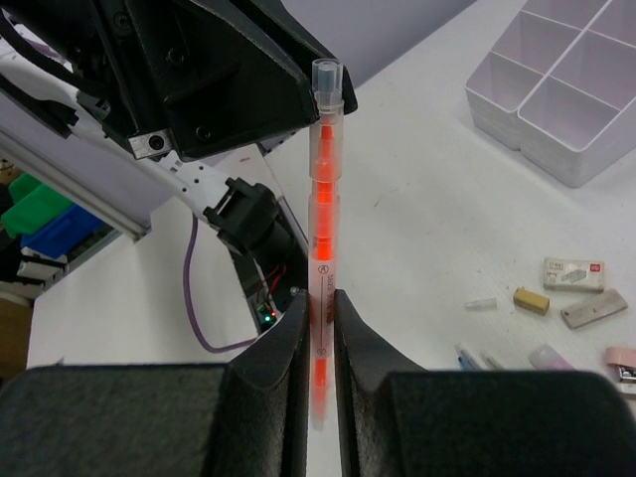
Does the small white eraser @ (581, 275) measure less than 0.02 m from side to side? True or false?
False.
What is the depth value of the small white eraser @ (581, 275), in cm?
From where the picture was taken, the small white eraser @ (581, 275) is about 39.3 cm away.
